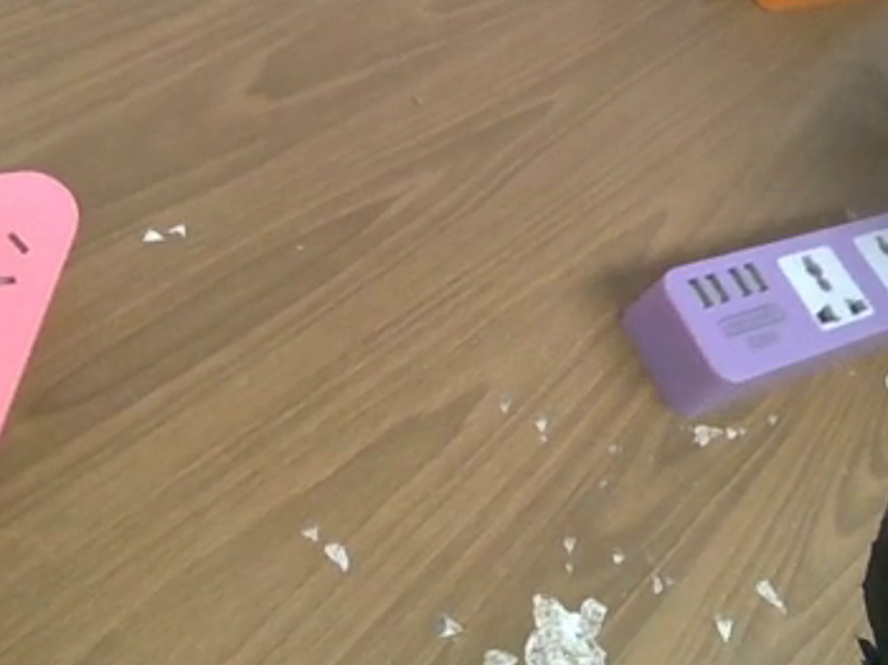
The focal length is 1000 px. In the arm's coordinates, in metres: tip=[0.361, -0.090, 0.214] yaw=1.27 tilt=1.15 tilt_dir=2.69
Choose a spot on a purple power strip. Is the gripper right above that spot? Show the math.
Purple power strip: at (737, 321)
Going straight down, the gripper lands: below the image
Error right in the image: about 0.192 m
Error up in the image: about 0.165 m
Image right, in the arm's axes = (cos(yaw), sin(yaw)) = (cos(1.27), sin(1.27)) = (0.296, 0.955)
Image up, in the arm's axes = (-sin(yaw), cos(yaw)) = (-0.955, 0.296)
Move = error right * image right + error up * image up = 0.192 * (0.296, 0.955) + 0.165 * (-0.955, 0.296) = (-0.101, 0.232) m
New position = tip + move = (0.361, -0.090) + (-0.101, 0.232) = (0.260, 0.142) m
Length of the move = sqrt((-0.101)^2 + 0.232^2) = 0.253 m
Lined up (within 0.02 m)? 0.253 >= 0.02, so no
